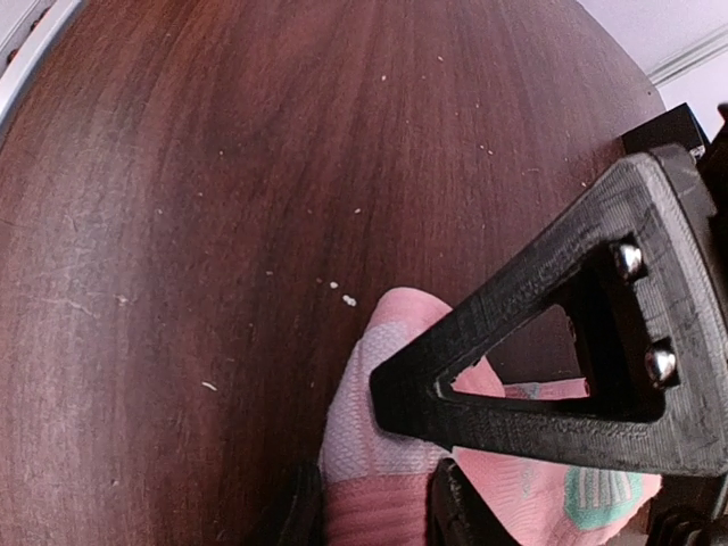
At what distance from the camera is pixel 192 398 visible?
0.095 metres

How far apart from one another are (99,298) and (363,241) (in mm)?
87

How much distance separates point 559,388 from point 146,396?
0.507 ft

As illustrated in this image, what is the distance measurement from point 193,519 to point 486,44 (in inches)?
11.02

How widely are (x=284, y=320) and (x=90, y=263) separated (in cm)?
6.1

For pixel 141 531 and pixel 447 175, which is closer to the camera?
pixel 141 531

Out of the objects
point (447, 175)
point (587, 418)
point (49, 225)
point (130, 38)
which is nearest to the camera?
point (587, 418)

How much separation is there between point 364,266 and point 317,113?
6.1 centimetres

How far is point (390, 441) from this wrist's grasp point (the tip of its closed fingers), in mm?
11

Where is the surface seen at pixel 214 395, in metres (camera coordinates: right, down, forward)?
(-0.043, 0.035, 0.098)

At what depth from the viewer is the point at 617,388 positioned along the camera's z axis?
0.070 metres

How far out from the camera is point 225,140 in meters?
0.117

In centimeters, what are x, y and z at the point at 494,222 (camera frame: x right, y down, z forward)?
(5.7, -2.2, 16.9)

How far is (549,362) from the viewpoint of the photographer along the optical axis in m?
0.167

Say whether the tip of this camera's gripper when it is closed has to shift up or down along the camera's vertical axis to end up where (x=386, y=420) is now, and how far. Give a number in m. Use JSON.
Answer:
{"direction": "up", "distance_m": 0.018}

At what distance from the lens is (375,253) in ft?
0.440

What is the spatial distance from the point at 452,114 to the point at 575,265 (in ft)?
0.422

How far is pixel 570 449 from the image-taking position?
2.44 inches

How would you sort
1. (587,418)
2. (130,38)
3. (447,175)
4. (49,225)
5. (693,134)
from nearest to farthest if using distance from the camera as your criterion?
(587,418) → (49,225) → (130,38) → (447,175) → (693,134)

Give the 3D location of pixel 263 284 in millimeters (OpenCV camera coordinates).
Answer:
(-32, 4, 112)

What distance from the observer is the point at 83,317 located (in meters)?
0.085

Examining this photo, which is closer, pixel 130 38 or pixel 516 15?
pixel 130 38

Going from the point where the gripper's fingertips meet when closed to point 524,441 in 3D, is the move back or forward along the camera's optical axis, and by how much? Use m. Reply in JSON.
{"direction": "back", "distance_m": 0.024}

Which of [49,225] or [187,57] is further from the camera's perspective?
[187,57]

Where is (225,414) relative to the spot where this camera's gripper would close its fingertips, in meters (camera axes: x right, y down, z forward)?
(-0.042, -0.014, 0.006)

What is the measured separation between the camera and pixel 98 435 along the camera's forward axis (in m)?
0.079

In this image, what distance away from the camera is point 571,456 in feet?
0.203
